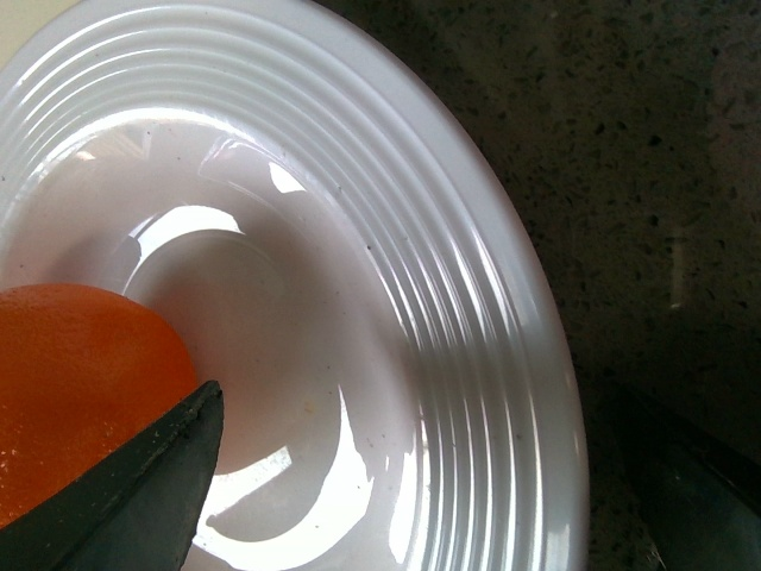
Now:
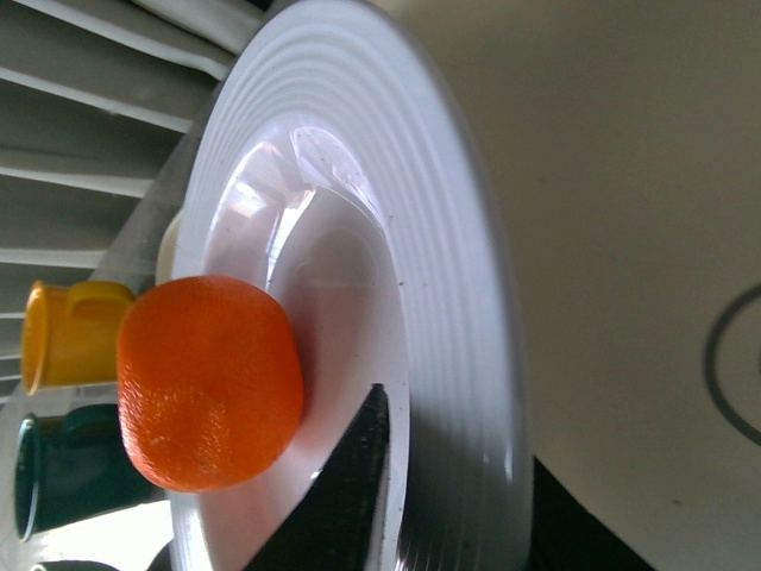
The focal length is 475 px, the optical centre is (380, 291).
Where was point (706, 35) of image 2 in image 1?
out of view
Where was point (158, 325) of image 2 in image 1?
out of view
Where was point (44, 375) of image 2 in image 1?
out of view
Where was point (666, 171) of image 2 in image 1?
out of view
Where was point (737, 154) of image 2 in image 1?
out of view
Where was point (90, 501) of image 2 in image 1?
out of view
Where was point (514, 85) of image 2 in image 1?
out of view
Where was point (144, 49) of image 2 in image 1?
out of view
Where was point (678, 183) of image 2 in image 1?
out of view
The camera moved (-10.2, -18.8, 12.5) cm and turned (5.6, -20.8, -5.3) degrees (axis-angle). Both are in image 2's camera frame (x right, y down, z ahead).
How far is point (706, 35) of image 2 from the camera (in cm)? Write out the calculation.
Match in image 1: out of view, so can't triangulate
Estimated depth ≈ 10.0 cm
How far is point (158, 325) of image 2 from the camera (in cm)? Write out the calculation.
Match in image 1: out of view, so can't triangulate
Estimated depth ≈ 14.5 cm
